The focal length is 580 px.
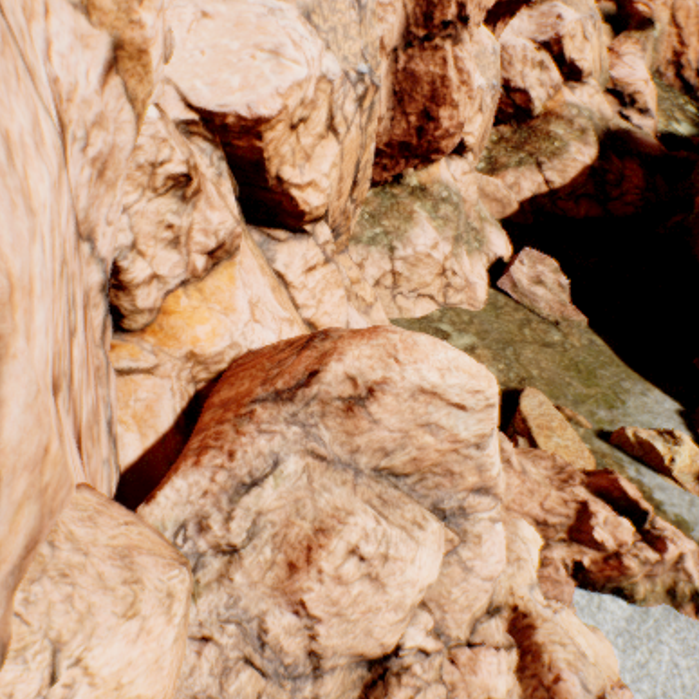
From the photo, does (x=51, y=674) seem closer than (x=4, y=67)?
Yes

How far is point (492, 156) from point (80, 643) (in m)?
28.9

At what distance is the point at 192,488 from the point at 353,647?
298 cm

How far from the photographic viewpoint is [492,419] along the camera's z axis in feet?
28.1

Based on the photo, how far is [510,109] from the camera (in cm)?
2928

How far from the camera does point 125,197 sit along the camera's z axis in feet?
28.0

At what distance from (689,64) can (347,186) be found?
37155 millimetres

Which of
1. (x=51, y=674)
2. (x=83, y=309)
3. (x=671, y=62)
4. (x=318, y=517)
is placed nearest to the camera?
(x=51, y=674)

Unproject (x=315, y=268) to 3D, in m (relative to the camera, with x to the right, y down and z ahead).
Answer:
(-0.76, -1.82, 12.49)

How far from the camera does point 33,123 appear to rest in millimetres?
4122

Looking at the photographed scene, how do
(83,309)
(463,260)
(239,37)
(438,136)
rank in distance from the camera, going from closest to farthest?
(83,309) → (239,37) → (438,136) → (463,260)

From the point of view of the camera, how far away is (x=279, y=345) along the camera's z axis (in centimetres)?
958

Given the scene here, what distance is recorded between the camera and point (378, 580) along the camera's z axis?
7.75 meters

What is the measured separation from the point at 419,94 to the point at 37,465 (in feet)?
53.9

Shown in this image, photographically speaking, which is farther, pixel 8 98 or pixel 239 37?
pixel 239 37

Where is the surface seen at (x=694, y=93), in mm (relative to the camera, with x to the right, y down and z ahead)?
(23634, -17708, 38440)

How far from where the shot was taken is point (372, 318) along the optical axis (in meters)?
18.1

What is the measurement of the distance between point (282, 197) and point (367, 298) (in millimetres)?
7513

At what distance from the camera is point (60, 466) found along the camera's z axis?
12.4 feet

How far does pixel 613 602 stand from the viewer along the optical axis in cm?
1320

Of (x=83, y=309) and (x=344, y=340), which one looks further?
(x=344, y=340)

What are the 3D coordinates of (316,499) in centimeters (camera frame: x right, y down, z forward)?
(-44, 192, 781)

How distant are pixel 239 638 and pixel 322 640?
43.1 inches
